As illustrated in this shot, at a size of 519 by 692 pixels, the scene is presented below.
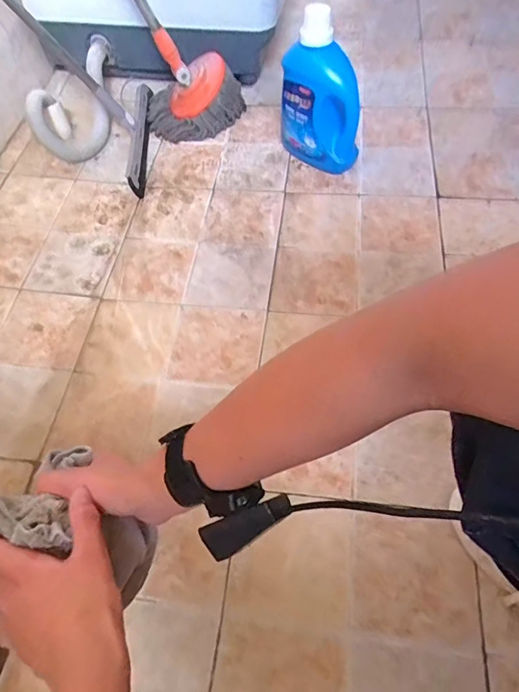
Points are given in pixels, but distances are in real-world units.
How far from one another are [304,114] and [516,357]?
814 millimetres

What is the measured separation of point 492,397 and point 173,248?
0.734 m

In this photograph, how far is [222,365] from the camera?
2.365 ft

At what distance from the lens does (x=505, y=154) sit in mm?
895

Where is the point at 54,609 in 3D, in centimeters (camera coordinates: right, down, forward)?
(-14.3, 18.4, 31.6)

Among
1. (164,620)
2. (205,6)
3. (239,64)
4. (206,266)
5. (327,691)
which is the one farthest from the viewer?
(239,64)

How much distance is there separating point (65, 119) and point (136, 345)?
61.3 cm

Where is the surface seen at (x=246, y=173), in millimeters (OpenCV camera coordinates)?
(-27, -366, 959)

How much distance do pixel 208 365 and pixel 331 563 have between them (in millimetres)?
333

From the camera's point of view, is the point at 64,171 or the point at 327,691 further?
the point at 64,171

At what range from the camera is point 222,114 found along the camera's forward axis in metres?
1.008

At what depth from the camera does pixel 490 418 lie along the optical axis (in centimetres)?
21.0

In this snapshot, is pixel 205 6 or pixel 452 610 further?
pixel 205 6

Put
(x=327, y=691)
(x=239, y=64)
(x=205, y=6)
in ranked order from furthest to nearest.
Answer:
(x=239, y=64) > (x=205, y=6) > (x=327, y=691)

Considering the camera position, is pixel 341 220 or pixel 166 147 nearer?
pixel 341 220

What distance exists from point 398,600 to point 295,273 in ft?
1.710

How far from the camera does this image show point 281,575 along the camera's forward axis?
557 millimetres

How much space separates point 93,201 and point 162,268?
24.3cm

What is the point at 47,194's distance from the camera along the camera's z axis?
93.3 centimetres

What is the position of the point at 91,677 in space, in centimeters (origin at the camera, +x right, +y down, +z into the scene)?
(-10.6, 21.0, 28.7)

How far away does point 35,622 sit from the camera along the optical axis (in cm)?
31.3

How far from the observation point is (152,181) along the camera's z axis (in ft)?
3.148

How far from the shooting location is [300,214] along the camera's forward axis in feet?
2.903
